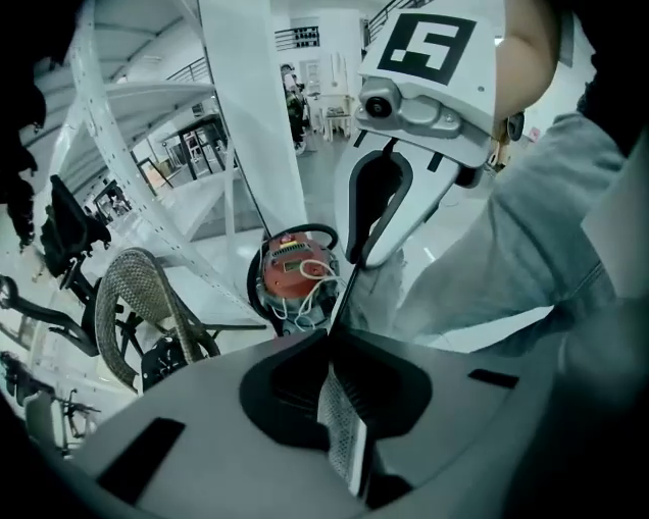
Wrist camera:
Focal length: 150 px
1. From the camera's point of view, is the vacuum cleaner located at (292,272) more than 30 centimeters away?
Yes.
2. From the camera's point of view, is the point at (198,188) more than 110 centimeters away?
No.
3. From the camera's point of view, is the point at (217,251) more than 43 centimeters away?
Yes.
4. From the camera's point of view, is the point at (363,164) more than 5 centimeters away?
Yes.
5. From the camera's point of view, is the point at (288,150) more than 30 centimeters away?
Yes.
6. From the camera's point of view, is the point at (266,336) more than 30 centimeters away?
Yes.
